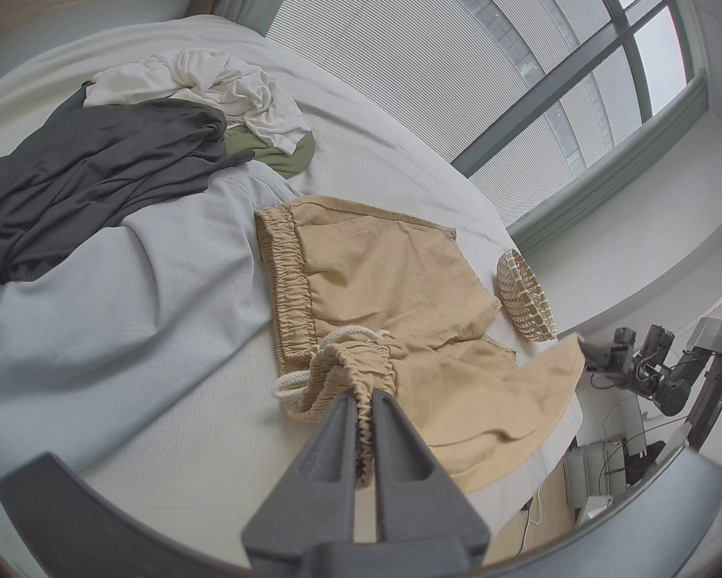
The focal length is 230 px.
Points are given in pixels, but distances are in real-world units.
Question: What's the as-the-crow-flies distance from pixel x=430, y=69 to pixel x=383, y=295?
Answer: I get 130.0 cm.

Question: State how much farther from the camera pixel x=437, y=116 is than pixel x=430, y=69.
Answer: Pixel x=437, y=116 is 22.3 cm farther back.

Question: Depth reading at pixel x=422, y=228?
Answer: The camera is 42.8 cm from pixel x=422, y=228.

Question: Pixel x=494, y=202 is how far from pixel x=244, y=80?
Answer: That's roughly 172.7 cm.

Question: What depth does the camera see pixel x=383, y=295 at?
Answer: Roughly 25.9 cm.

